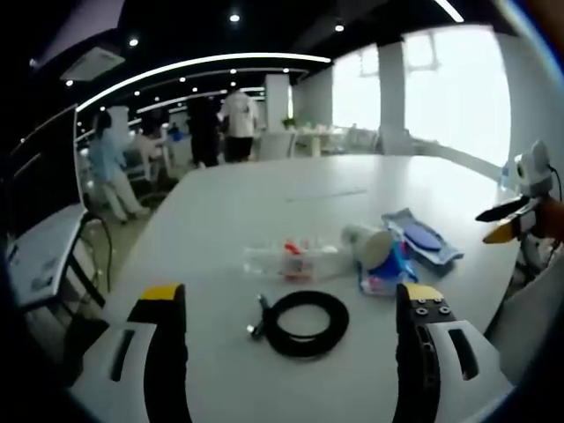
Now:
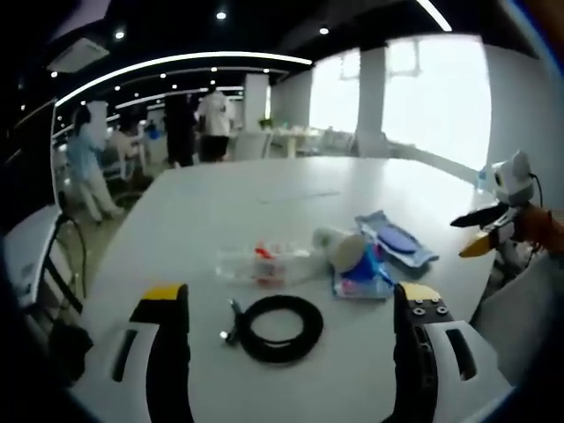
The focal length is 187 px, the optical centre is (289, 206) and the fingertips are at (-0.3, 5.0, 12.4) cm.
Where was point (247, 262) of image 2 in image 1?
[275, 258]
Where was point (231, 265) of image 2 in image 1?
[259, 262]
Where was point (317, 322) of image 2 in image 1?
[343, 318]
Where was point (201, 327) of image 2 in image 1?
[226, 321]
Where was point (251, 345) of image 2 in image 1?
[276, 340]
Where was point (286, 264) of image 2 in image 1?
[314, 260]
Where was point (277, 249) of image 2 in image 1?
[306, 245]
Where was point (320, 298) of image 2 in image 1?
[347, 294]
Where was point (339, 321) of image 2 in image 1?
[366, 317]
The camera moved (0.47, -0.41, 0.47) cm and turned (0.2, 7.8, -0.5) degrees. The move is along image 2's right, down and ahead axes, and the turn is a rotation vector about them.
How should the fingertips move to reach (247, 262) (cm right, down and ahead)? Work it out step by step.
Same point in image 1: (275, 258)
Lens distortion: small
With the camera's turn undone = (275, 258) rotated by (-0.2, -7.8, 0.5) degrees = (248, 260)
Disparity in y = 260 - 262 = -2 px, too small to triangulate
Estimated depth ≈ 26.5 cm
Right of the camera ≈ -6.3 cm
Down from the camera ≈ 8.3 cm
Offset = (right, down, depth) - fingertips = (-6.3, 8.3, 26.5) - (-0.3, 5.0, 12.4) = (-6.0, 3.3, 14.1) cm
Between the fingers? no
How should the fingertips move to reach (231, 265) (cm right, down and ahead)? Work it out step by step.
Same point in image 1: (259, 262)
Lens distortion: small
With the camera's turn undone = (259, 262) rotated by (-0.2, -7.8, 0.5) degrees = (232, 264)
Disparity in x = 232 - 231 = 1 px, too small to triangulate
Estimated depth ≈ 27.6 cm
Right of the camera ≈ -9.2 cm
Down from the camera ≈ 9.4 cm
Offset = (right, down, depth) - fingertips = (-9.2, 9.4, 27.6) - (-0.3, 5.0, 12.4) = (-8.9, 4.4, 15.2) cm
Between the fingers? no
